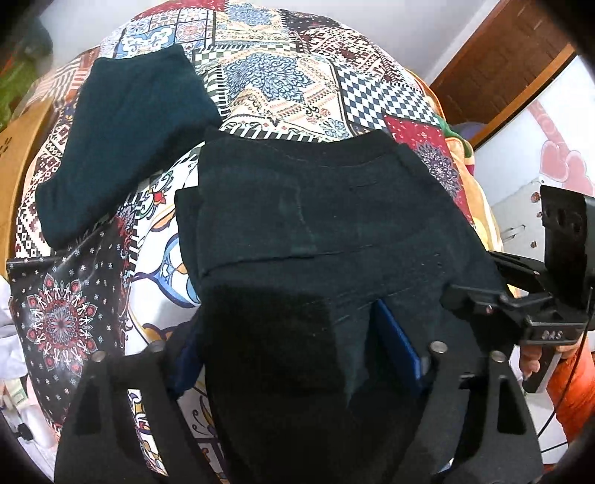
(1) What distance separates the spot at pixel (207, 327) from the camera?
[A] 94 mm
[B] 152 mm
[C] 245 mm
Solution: A
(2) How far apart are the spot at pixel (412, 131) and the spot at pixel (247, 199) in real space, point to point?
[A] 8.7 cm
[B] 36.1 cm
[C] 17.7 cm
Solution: B
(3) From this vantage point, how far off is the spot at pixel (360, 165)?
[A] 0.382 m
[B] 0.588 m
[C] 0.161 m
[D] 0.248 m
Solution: C
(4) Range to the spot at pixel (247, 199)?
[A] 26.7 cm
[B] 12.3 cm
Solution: B
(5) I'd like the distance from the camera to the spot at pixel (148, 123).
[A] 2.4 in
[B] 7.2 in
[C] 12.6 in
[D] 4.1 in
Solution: B
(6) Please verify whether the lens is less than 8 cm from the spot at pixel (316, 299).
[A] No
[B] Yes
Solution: A
